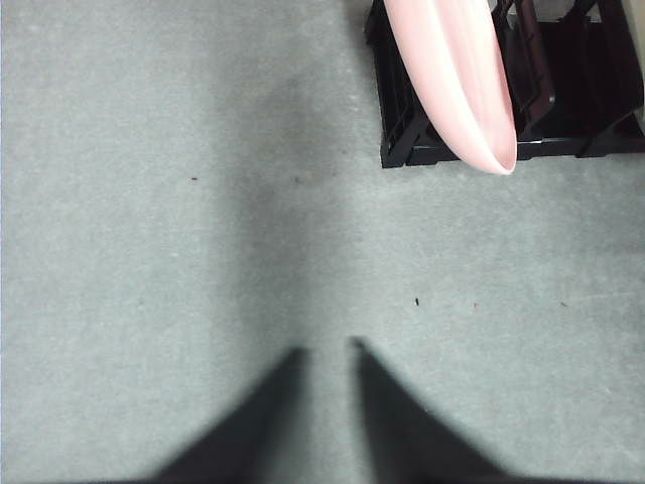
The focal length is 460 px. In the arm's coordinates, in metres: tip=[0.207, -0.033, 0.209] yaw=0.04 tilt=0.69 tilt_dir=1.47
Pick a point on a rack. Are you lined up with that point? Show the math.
Rack: pixel (574, 78)
Spot straight below the gripper: (300, 378)
Offset right in the picture: about 0.208 m
Offset up in the picture: about 0.222 m
Picture right, in the arm's axes = (cos(yaw), sin(yaw)) = (cos(0.04), sin(0.04)) = (0.999, 0.040)
Picture up, in the arm's axes = (-sin(yaw), cos(yaw)) = (-0.040, 0.999)
Move = offset right * picture right + offset up * picture up = 0.208 * (0.999, 0.040) + 0.222 * (-0.040, 0.999) = (0.199, 0.230) m
Goal = tip + move = (0.207, -0.033) + (0.199, 0.230) = (0.406, 0.197) m
Distance to move = sqrt(0.199^2 + 0.230^2) = 0.304 m
Lined up (within 0.02 m)? 0.304 >= 0.02, so no
